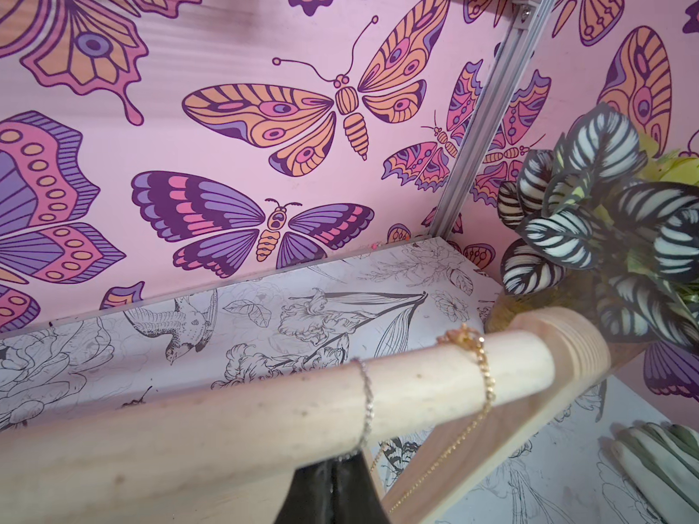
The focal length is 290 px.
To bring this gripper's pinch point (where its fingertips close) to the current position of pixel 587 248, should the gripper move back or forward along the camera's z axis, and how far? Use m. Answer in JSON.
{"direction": "forward", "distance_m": 0.141}

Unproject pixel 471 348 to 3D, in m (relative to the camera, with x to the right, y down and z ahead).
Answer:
(0.034, 0.023, 0.085)

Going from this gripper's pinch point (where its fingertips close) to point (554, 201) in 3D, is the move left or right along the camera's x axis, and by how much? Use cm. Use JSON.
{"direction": "right", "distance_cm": 17.1}

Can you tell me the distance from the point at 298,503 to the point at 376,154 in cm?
47.4

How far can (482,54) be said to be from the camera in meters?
0.484

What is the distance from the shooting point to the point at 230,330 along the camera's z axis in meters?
0.364

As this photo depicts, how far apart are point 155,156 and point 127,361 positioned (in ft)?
0.699

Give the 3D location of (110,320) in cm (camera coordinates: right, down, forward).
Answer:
(-28.6, 6.6, 33.7)

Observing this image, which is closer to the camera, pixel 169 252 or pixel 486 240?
pixel 169 252

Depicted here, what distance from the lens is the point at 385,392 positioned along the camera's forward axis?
72 millimetres

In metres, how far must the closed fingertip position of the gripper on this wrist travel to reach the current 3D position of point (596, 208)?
0.274

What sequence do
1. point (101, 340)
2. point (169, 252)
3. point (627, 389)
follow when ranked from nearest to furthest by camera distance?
point (101, 340) < point (169, 252) < point (627, 389)

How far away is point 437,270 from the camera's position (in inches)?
21.91

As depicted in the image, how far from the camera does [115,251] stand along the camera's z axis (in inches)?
13.45

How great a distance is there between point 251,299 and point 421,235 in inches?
16.49

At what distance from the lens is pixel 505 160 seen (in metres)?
0.548

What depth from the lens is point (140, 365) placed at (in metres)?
0.307

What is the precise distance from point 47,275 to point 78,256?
0.037m

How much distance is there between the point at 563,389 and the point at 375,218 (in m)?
0.485

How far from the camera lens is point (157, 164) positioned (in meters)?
0.318

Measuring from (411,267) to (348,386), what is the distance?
19.24 inches

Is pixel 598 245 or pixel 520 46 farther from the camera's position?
pixel 520 46

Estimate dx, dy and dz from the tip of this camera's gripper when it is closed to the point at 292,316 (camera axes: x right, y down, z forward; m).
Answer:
(-0.075, 0.022, 0.305)

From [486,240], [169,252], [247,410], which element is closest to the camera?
[247,410]

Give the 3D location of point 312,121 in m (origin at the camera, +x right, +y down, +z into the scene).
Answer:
(-0.052, -0.178, 0.392)

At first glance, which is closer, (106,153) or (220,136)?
(106,153)

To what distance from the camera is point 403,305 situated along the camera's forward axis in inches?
18.36
